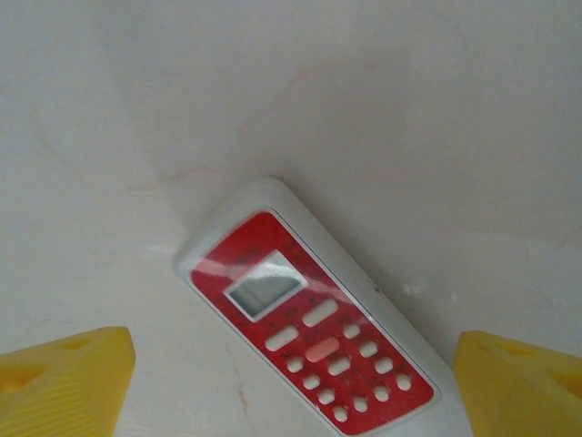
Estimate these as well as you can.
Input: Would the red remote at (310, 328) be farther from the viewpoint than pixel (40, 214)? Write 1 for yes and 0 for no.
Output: 0
